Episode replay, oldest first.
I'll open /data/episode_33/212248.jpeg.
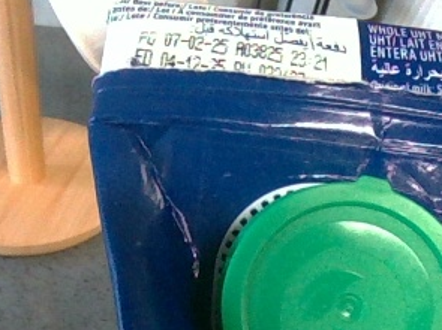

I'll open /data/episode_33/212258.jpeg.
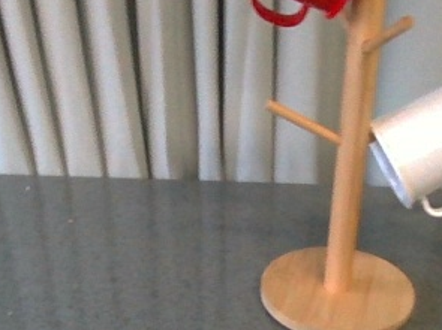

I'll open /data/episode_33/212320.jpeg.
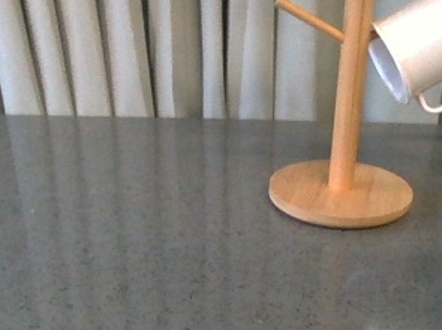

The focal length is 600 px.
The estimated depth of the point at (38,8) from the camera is twenty-eight inches.
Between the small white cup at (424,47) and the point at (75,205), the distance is twelve inches.
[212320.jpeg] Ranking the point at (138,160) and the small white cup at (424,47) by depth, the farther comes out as the point at (138,160).
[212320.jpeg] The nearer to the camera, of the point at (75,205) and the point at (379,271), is the point at (379,271).
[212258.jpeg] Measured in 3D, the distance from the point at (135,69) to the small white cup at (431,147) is fifteen inches.
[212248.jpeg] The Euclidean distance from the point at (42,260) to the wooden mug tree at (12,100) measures four inches.
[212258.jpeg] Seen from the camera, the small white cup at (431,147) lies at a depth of sixteen inches.
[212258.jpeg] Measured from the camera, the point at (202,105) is twenty-seven inches away.
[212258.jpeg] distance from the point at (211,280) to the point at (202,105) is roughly nine inches
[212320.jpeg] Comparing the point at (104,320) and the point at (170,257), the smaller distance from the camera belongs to the point at (104,320).
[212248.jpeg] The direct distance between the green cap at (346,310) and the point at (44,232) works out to twelve inches.
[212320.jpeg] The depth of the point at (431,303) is fifteen inches.
